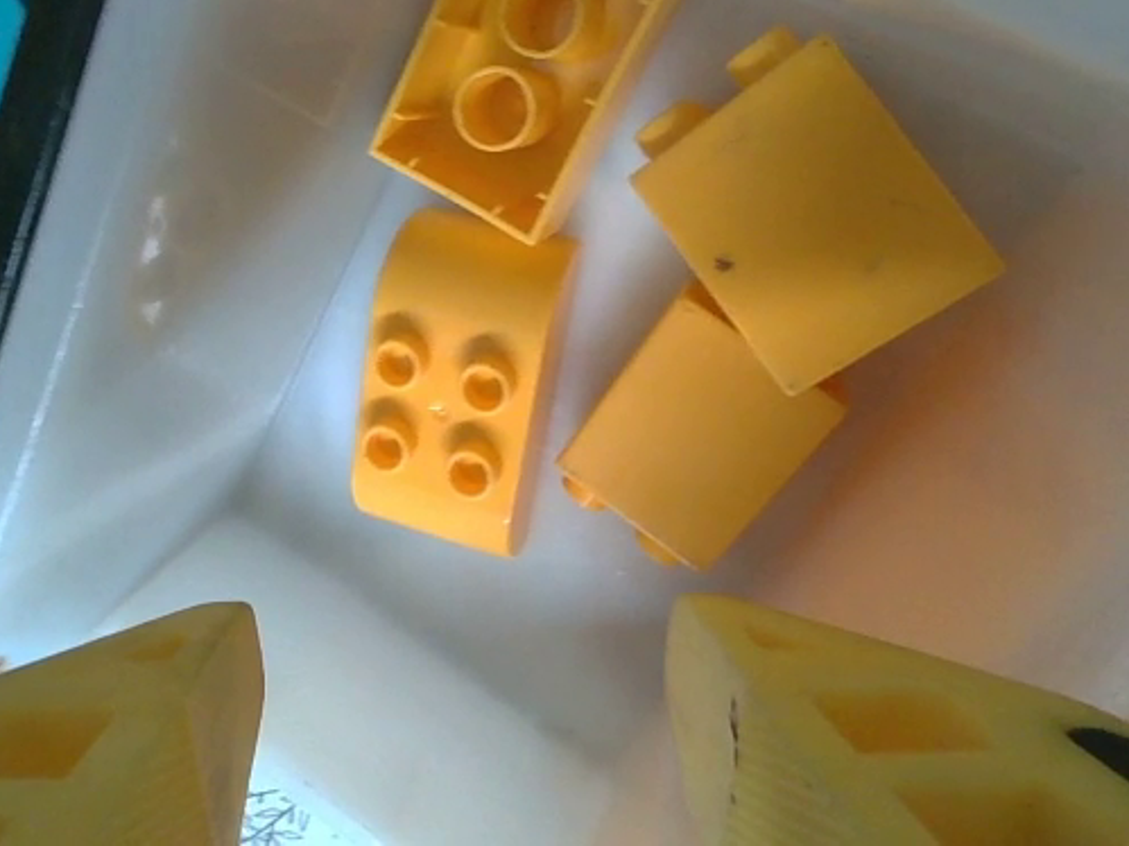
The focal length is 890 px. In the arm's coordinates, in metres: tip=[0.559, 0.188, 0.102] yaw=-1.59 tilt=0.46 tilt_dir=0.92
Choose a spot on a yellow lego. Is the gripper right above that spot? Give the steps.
Yellow lego: pixel (553, 3)
Spot straight below the gripper: (593, 452)
Gap right in the picture ≈ -0.006 m
Gap up in the picture ≈ 0.074 m
Picture right, in the arm's axes = (cos(yaw), sin(yaw)) = (cos(-1.59), sin(-1.59)) = (-0.019, -1.000)
Picture up, in the arm's axes = (-sin(yaw), cos(yaw)) = (1.000, -0.019)
Move = gap right * picture right + gap up * picture up = -0.006 * (-0.019, -1.000) + 0.074 * (1.000, -0.019) = (0.074, 0.005) m
Goal = tip + move = (0.559, 0.188) + (0.074, 0.005) = (0.633, 0.193) m
Length of the move = sqrt(0.074^2 + 0.005^2) = 0.074 m
Lined up (within 0.02 m)? 0.074 >= 0.02, so no
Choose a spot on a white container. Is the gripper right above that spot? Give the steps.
White container: pixel (469, 697)
Spot straight below the gripper: (593, 452)
Gap right in the picture ≈ -0.029 m
Gap up in the picture ≈ -0.063 m
Picture right, in the arm's axes = (cos(yaw), sin(yaw)) = (cos(-1.59), sin(-1.59)) = (-0.019, -1.000)
Picture up, in the arm's axes = (-sin(yaw), cos(yaw)) = (1.000, -0.019)
Move = gap right * picture right + gap up * picture up = -0.029 * (-0.019, -1.000) + (-0.063) * (1.000, -0.019) = (-0.062, 0.030) m
Goal = tip + move = (0.559, 0.188) + (-0.062, 0.030) = (0.497, 0.218) m
Length of the move = sqrt((-0.062)^2 + 0.030^2) = 0.069 m
Lined up (within 0.02 m)? 0.069 >= 0.02, so no
